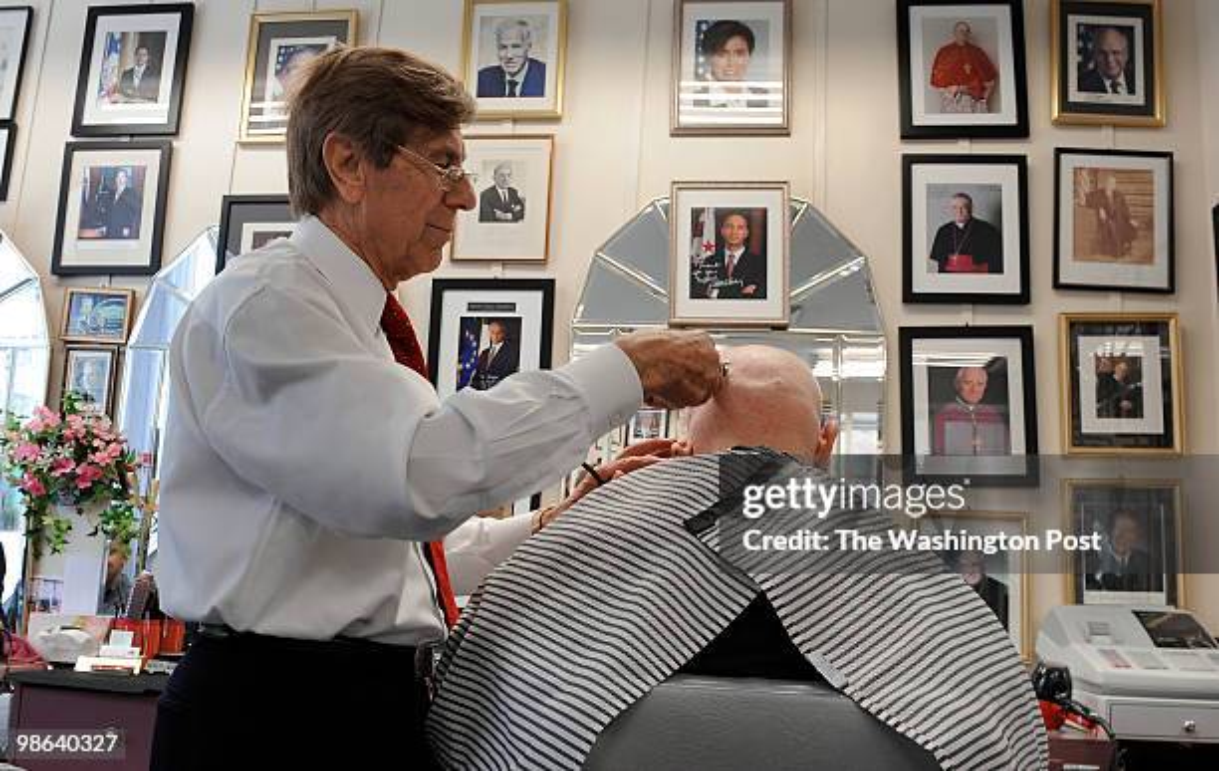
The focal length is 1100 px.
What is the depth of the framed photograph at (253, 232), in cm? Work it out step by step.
Opposite edges: (218, 229), (292, 229)
Real span ≈ 24.8 cm
Span in the image = 292 − 218 = 74 px
Depth = focal length × real span ÷ span in the image = 1100 × 24.8 ÷ 74 = 368.6 cm
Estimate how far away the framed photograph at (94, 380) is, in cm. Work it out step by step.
Opposite edges: (106, 345), (106, 415)
Real span ≈ 23.3 cm
Span in the image = 415 − 345 = 70 px
Depth = focal length × real span ÷ span in the image = 1100 × 23.3 ÷ 70 = 366.1 cm
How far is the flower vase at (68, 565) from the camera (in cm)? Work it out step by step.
Opposite edges: (73, 507), (66, 614)
Real span ≈ 34.6 cm
Span in the image = √((73 − 66)² + (614 − 507)²) = 107 px
Depth = focal length × real span ÷ span in the image = 1100 × 34.6 ÷ 107 = 355.7 cm
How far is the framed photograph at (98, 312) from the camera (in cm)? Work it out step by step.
Opposite edges: (62, 315), (133, 315)
Real span ≈ 23.7 cm
Span in the image = 133 − 62 = 71 px
Depth = focal length × real span ÷ span in the image = 1100 × 23.7 ÷ 71 = 367.2 cm
